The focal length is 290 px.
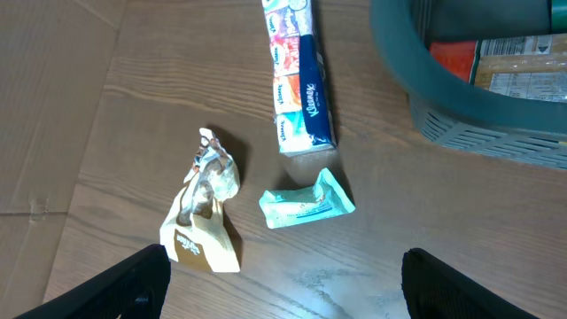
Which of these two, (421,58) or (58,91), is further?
(58,91)

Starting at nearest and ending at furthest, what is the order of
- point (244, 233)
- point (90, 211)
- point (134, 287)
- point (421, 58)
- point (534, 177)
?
point (134, 287) → point (421, 58) → point (534, 177) → point (244, 233) → point (90, 211)

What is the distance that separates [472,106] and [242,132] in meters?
0.371

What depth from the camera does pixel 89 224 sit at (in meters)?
0.545

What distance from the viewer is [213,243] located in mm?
416

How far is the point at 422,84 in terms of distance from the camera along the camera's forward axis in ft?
0.480

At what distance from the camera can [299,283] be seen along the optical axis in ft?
1.359

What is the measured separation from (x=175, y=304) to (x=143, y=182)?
0.715 feet

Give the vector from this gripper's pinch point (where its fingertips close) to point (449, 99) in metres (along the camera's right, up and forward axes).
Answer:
(0.084, 0.064, 0.050)

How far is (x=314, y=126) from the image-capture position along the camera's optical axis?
378mm

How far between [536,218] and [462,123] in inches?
11.62

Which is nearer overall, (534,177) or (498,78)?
(498,78)

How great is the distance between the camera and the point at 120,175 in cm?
53.7

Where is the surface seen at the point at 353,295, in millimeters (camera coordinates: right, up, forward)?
(92, -185, 391)

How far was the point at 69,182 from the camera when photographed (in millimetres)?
554

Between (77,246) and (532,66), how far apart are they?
744mm

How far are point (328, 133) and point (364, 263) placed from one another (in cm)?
18.5

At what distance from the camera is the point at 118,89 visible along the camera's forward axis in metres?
0.569

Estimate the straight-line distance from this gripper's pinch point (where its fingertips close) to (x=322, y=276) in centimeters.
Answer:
34.2

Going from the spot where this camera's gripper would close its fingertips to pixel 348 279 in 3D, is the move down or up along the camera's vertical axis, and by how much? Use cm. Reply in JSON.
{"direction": "down", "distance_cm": 13.2}

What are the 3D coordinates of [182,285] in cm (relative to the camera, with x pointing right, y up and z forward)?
(-17.0, -20.7, 46.9)

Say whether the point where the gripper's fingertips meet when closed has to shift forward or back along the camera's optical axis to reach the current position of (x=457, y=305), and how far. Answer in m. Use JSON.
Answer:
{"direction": "back", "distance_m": 0.029}

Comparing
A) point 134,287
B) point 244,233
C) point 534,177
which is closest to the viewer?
point 134,287

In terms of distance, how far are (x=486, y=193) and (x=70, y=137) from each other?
2.269 feet

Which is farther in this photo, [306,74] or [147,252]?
[306,74]

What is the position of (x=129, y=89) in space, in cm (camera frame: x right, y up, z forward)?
(-30.5, 13.8, 56.0)

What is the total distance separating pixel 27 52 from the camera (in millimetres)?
457
